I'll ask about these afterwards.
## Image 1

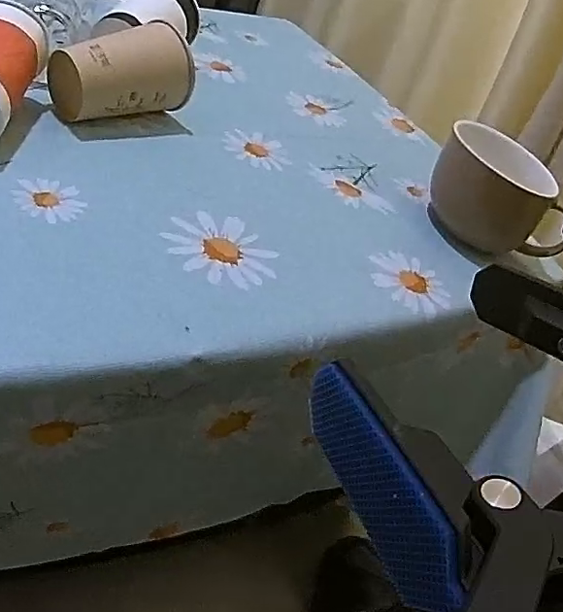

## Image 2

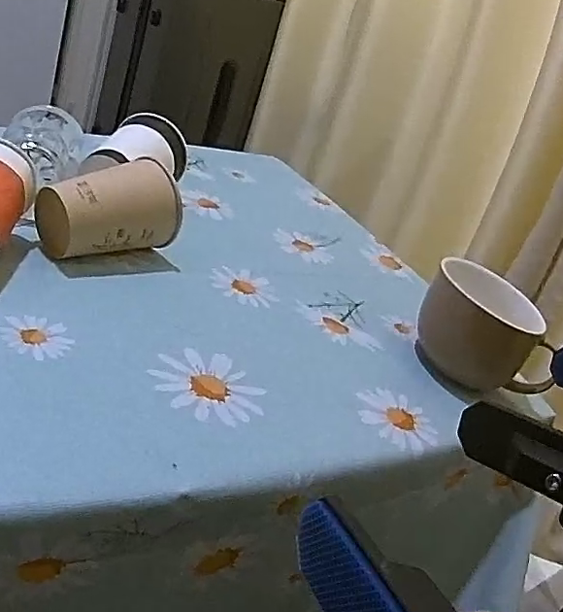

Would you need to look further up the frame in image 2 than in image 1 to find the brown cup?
no
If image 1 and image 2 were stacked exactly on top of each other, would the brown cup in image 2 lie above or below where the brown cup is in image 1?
below
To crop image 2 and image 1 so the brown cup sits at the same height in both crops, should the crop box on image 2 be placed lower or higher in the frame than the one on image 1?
lower
